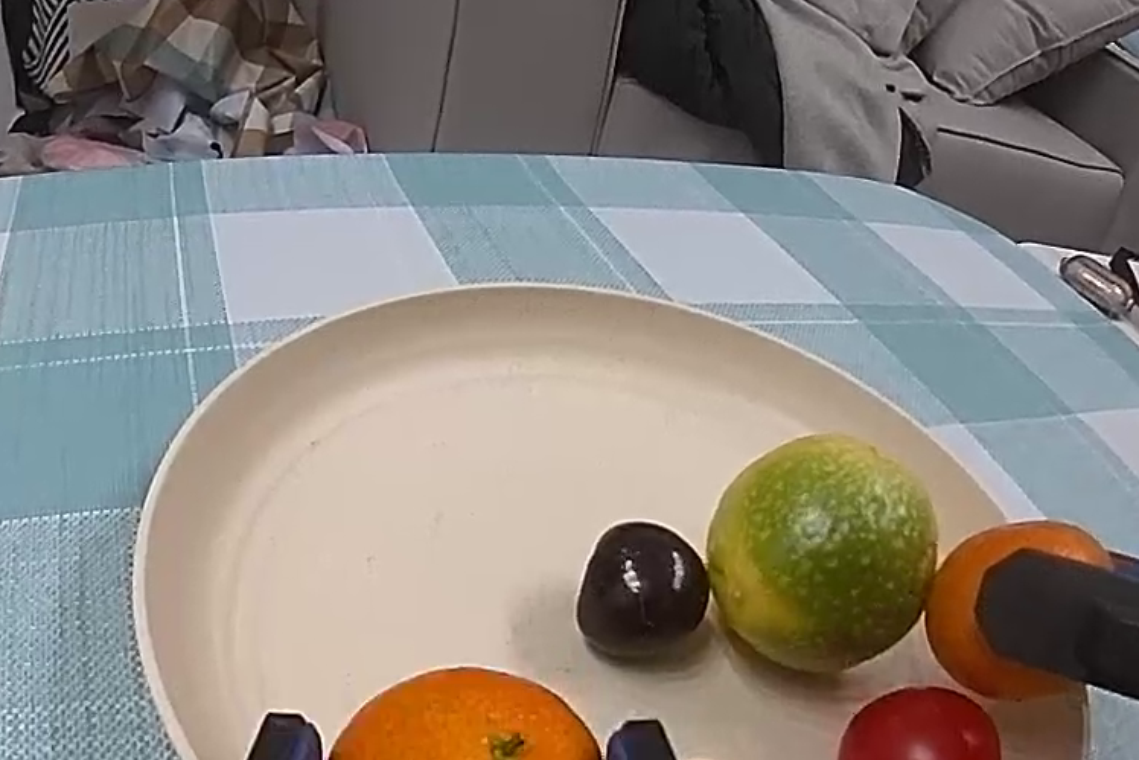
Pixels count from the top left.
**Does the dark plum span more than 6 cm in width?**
no

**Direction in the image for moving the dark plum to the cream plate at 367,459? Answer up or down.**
up

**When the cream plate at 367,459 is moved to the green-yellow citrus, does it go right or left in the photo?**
right

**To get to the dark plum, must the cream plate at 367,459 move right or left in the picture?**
right

